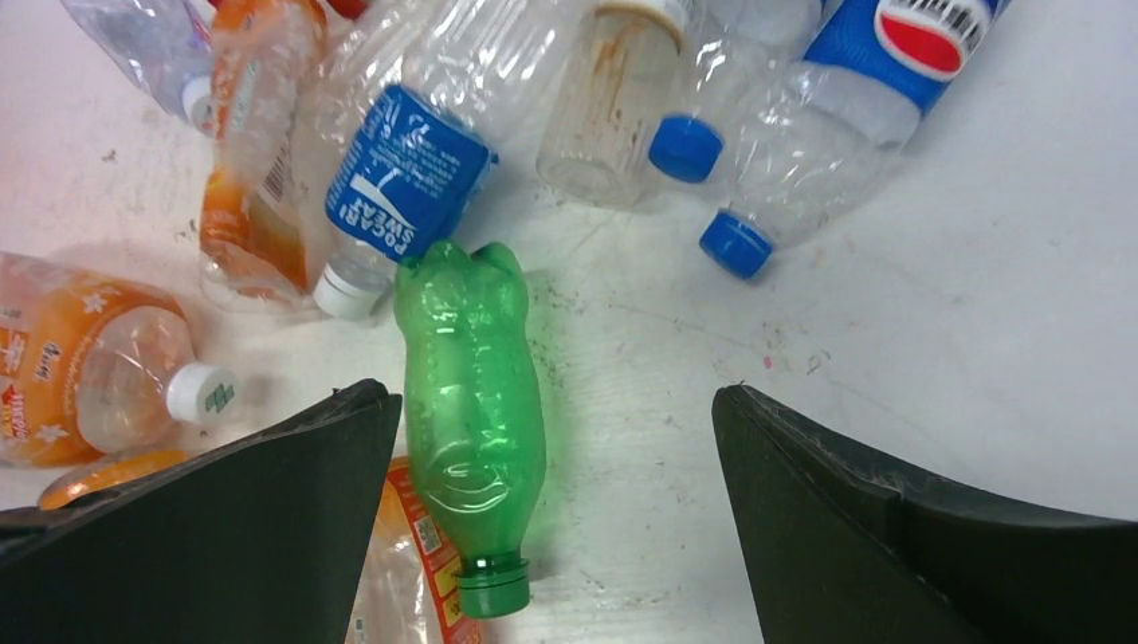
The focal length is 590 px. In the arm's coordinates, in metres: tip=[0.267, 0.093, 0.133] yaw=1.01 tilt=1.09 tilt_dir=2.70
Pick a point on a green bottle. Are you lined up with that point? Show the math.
Green bottle: at (475, 428)
Going straight down, the gripper lands at: (622, 414)
Gap right in the picture ≈ -0.055 m
Gap up in the picture ≈ -0.007 m
Picture right, in the arm's axes = (cos(yaw), sin(yaw)) = (cos(1.01), sin(1.01)) = (0.532, 0.847)
Picture up, in the arm's axes = (-sin(yaw), cos(yaw)) = (-0.847, 0.532)
Move = gap right × picture right + gap up × picture up = -0.055 × (0.532, 0.847) + (-0.007) × (-0.847, 0.532) = (-0.023, -0.050) m
Goal = tip + move = (0.267, 0.093) + (-0.023, -0.050) = (0.244, 0.043) m
Length of the move = √((-0.023)² + (-0.050)²) = 0.055 m
Lined up (within 0.02 m)? 0.055 ≥ 0.02, so no
